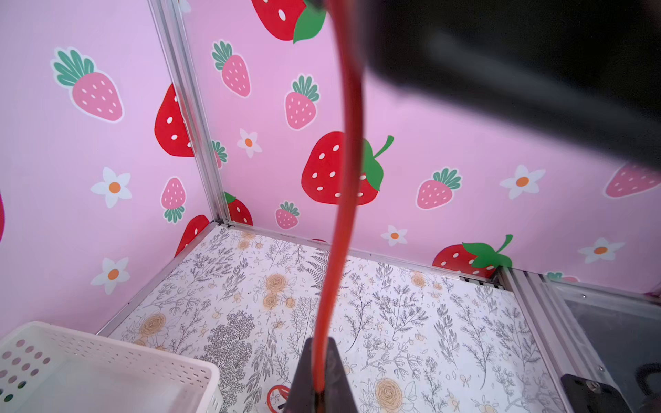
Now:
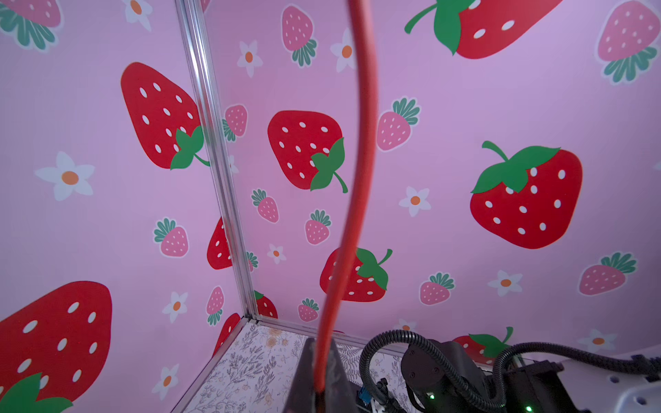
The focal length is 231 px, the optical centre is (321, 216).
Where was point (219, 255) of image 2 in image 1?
[174, 137]
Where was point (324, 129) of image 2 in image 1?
out of view
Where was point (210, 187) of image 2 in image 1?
[150, 30]
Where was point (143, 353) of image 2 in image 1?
[67, 236]
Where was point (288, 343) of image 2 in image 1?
[263, 246]
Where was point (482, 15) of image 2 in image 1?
out of view
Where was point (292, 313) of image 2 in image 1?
[269, 219]
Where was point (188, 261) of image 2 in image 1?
[124, 131]
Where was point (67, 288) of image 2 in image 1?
out of view
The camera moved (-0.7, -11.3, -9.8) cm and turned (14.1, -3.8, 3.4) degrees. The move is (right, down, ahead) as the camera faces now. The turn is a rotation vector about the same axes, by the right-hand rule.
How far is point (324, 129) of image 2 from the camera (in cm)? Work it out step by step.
In image 1: out of view, so can't triangulate
Depth by eye ≈ 48.7 cm
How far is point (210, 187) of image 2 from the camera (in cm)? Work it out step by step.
In image 1: (150, 30)
Lens distortion: small, but non-square pixels can throw off triangulation
Depth by eye ≈ 58.7 cm
